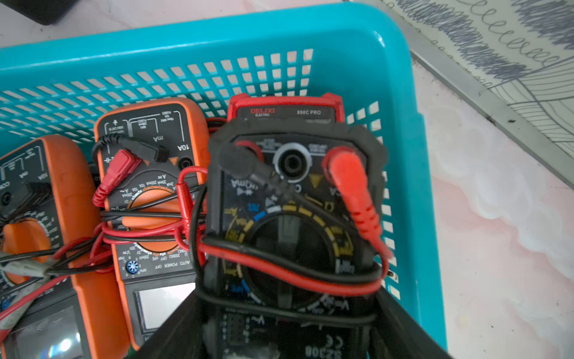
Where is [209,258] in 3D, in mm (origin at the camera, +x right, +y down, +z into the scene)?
(-26, 27, 70)

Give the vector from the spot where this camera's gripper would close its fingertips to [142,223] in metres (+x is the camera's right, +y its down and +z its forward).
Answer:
(-0.097, -0.020, 0.042)

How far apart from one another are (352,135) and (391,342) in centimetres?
6.1

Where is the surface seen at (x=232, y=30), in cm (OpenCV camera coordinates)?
(-2.9, -7.7, 11.4)

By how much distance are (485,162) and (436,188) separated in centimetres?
6.1

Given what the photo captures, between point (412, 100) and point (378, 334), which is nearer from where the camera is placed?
point (378, 334)

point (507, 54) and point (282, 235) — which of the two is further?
point (507, 54)

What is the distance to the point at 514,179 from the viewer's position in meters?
0.224

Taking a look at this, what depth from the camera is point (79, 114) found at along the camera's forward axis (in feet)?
0.520

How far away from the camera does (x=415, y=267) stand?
117mm

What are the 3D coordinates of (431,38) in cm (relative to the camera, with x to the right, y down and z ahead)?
(16.9, -14.7, 23.0)

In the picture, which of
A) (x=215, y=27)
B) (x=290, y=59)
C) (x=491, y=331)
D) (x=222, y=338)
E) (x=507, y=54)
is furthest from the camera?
(x=491, y=331)

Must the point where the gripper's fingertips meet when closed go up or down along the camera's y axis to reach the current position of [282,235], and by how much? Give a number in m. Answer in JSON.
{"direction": "up", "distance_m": 0.032}

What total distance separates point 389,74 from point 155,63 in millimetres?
140

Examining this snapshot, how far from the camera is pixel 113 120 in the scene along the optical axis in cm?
14.2

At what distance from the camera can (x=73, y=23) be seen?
0.698 feet

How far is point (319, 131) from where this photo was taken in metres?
0.069

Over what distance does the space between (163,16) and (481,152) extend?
374mm

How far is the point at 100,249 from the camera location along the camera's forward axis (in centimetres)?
14.6

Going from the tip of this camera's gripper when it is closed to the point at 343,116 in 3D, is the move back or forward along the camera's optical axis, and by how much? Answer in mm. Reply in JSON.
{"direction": "forward", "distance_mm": 41}

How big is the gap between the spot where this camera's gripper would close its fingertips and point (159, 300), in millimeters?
114

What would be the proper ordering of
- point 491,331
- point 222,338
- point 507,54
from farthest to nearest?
point 491,331 → point 507,54 → point 222,338

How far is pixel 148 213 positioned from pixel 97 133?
6.6 centimetres

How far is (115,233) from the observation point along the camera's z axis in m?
0.135

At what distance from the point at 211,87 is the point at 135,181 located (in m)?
0.083

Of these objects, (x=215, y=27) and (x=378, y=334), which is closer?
(x=378, y=334)

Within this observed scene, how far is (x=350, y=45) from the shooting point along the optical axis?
12.8cm
